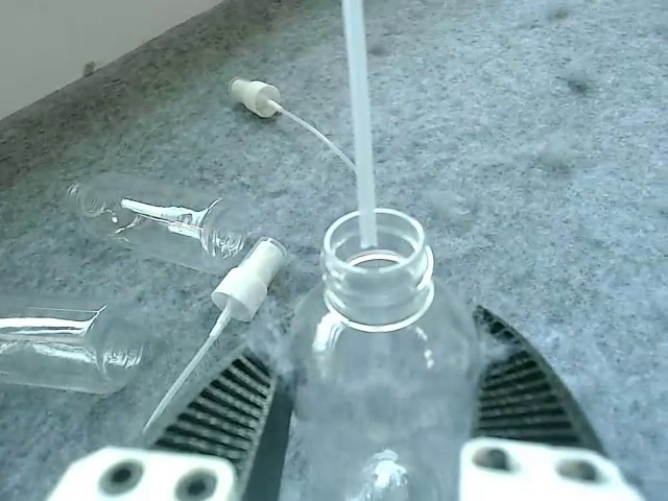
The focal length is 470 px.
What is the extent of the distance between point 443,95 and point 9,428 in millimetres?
314

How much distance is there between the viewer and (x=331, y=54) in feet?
1.270

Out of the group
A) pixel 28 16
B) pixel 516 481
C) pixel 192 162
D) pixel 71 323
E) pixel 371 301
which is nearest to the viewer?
pixel 516 481

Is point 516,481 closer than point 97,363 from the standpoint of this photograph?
Yes

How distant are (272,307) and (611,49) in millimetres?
306

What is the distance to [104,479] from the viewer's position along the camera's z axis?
0.074 metres

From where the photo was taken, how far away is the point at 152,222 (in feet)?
0.911

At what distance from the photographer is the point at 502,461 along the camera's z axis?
7.6 centimetres

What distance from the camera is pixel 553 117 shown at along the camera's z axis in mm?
298

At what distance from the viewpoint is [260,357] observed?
0.110 metres

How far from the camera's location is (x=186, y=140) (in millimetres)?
335

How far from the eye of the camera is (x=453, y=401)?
3.97 inches

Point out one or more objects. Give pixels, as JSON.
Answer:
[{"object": "clear bottle", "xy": [376, 344]}]

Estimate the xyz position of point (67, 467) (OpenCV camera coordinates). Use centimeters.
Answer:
(-11.0, 9.0, 19.5)

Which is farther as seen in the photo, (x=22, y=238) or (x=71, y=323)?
(x=22, y=238)

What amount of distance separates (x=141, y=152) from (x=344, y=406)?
285 mm

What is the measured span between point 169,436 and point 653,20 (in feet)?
1.440

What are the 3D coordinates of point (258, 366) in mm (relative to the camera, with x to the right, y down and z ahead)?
(-17, 27, 107)
